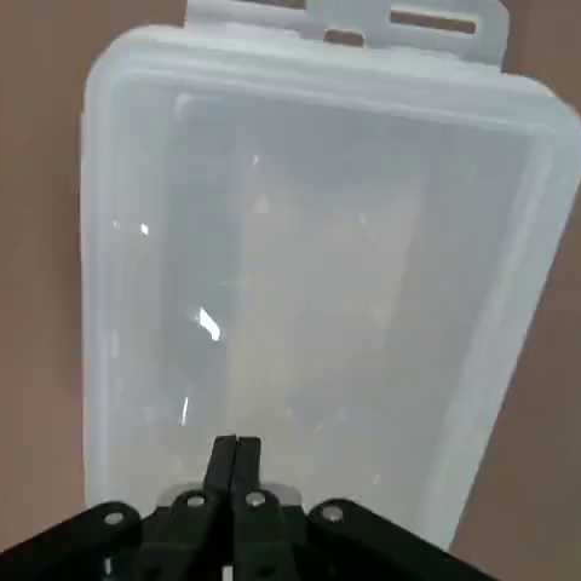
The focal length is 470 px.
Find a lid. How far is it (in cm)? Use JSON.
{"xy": [322, 224], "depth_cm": 25.4}
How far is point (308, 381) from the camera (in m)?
0.285
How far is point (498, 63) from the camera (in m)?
0.236
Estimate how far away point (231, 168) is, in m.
0.240
